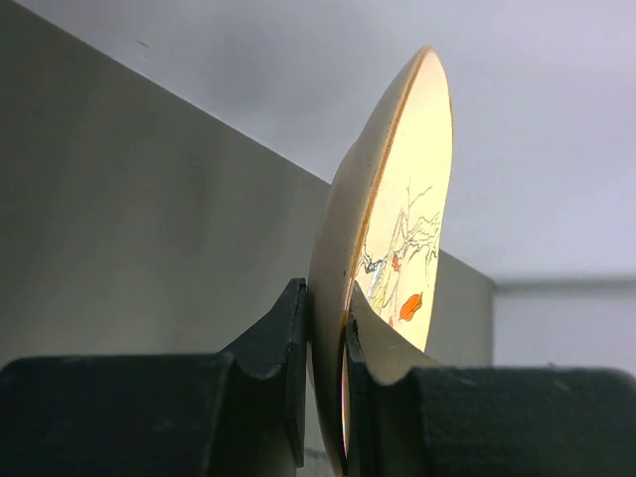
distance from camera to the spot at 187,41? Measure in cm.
30.8 centimeters
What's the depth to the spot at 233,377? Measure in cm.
3.9 centimeters
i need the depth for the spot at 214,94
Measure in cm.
37.1 centimeters
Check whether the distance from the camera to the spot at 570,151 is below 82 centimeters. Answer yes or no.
Yes
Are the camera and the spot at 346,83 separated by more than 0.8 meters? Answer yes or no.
No
